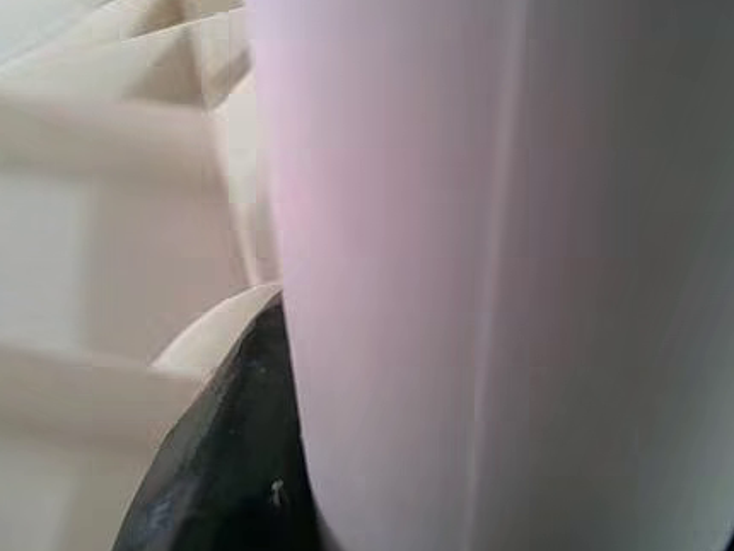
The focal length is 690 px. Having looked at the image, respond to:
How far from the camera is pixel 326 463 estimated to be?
0.06 meters

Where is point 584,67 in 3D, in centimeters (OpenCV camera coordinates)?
(1.4, -1.3, 4.2)

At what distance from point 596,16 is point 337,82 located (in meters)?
0.02

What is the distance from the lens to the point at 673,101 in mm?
43

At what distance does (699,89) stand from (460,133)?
16 millimetres

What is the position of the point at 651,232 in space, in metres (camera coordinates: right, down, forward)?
(0.020, -0.003, 0.048)

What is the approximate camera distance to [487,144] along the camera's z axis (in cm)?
4.6

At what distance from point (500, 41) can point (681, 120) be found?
13mm

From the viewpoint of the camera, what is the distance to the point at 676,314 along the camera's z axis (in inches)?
2.02

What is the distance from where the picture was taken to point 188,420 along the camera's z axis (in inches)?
2.61

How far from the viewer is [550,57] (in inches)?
1.67

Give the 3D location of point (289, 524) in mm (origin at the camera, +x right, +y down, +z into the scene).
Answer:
(-7, 22, 63)

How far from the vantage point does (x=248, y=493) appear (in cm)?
6.0

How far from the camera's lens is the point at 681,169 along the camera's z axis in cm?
4.5

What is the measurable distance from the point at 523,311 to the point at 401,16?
24 mm

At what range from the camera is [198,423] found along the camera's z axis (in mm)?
65
